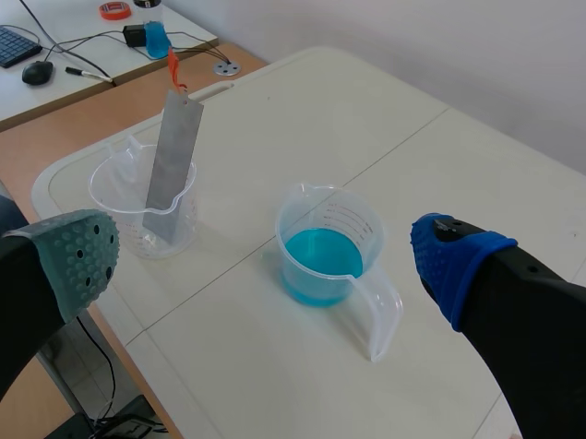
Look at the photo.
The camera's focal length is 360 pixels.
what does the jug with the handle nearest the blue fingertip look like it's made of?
it looks like it's made of clear plastic.

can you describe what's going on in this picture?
two clear measuring jugs sit on a pale tabletop, one holding blue liquid and the other with a flat grey strip standing in it. a gripper's two fingers, one with a teal tip and one with a blue tip, come in from the sides. behind them is a white desk with a keyboard, a mouse and some cables.

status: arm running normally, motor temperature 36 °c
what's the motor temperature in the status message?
36 °c

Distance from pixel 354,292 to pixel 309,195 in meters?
0.112 m or so.

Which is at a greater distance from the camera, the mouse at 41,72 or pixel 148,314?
The mouse at 41,72 is farther.

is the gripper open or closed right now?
open

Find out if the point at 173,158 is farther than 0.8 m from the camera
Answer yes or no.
No

